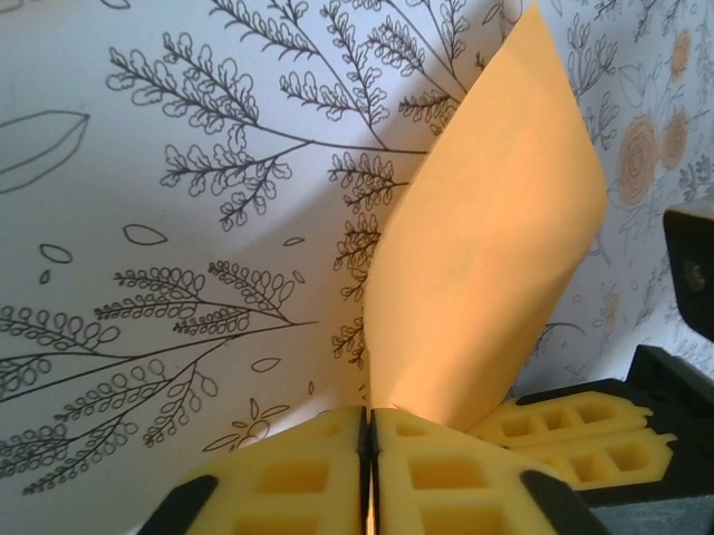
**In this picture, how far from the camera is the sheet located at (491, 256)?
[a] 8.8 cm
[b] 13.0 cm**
[b]

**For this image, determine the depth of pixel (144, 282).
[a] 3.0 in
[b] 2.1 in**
[a]

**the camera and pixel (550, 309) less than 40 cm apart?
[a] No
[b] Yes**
[b]

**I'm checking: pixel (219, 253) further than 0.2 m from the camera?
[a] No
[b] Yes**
[a]

